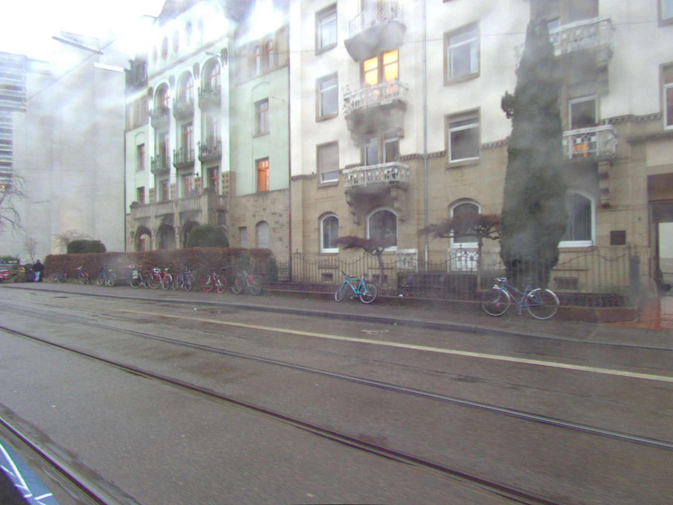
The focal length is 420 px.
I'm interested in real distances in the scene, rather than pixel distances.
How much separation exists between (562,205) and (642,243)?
5.28 metres

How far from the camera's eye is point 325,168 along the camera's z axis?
22391mm

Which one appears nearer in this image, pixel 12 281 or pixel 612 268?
pixel 612 268

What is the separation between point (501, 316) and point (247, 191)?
19084 mm

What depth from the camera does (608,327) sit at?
8885 mm

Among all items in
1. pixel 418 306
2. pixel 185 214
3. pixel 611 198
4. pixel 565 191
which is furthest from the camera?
pixel 185 214

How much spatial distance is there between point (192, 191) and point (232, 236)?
7.16 meters

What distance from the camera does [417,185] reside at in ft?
60.3

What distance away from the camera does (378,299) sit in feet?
41.4

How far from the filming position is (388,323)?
1013 centimetres

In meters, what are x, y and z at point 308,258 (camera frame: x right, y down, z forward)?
(-1.49, 0.29, 22.75)

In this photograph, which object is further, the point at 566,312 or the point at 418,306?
the point at 418,306

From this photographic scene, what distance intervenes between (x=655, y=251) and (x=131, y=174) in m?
35.9

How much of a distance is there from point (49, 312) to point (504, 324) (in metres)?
13.3

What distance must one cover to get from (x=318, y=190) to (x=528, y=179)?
13300mm

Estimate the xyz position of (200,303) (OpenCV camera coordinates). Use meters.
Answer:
(-4.68, 1.71, 14.51)

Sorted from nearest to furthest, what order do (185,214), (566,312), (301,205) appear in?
(566,312) → (301,205) → (185,214)

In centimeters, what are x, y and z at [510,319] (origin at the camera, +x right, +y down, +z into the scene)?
(418, 157, 1005)

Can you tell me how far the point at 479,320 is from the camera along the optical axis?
394 inches

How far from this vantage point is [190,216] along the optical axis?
1024 inches

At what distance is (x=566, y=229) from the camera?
10.4 metres

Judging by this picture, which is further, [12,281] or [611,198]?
[12,281]

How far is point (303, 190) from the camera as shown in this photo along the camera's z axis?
2285 cm
